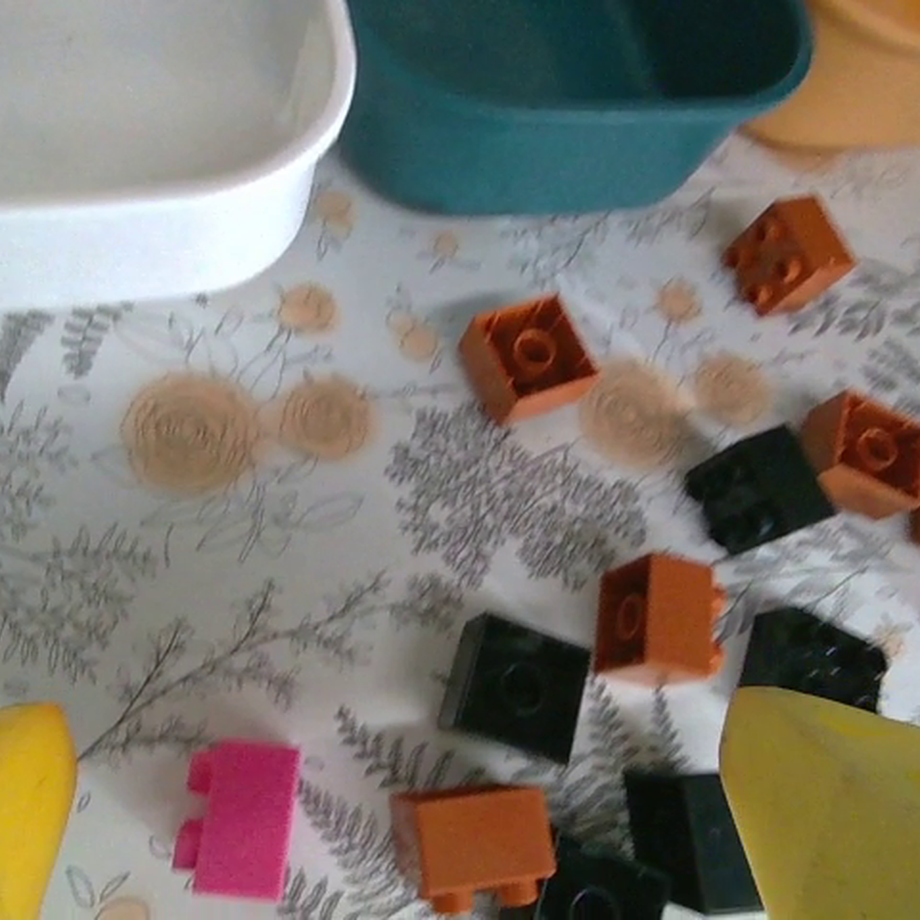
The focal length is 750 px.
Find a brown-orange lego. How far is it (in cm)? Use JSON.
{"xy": [480, 838], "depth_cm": 17.1}
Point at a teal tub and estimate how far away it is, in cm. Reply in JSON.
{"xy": [497, 106], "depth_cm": 20.4}
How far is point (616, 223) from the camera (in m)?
0.287
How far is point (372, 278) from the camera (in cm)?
25.7
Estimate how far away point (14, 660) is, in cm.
19.4
